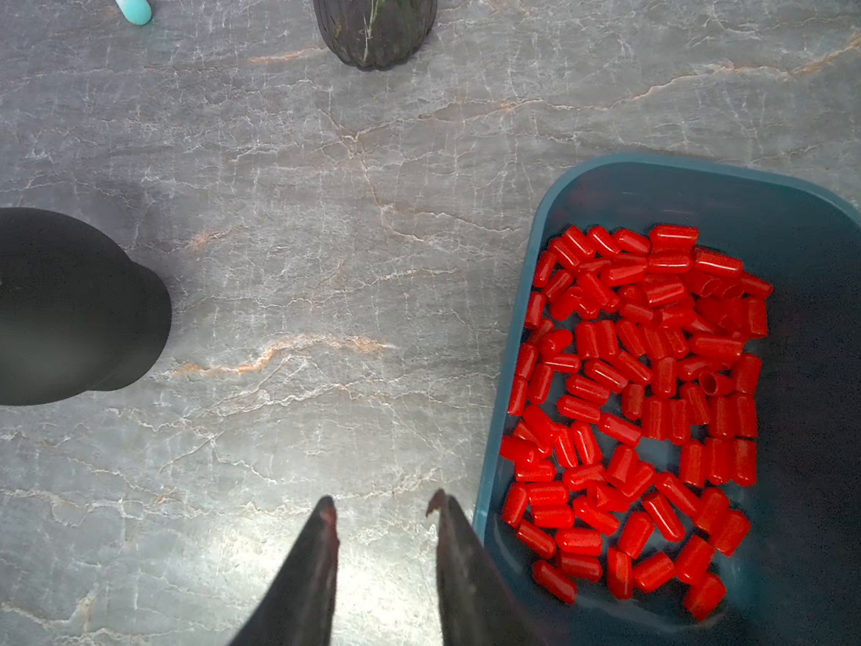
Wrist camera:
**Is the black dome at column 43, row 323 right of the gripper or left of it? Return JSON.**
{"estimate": "left"}

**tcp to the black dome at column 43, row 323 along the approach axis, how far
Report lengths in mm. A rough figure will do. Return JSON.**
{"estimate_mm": 107}

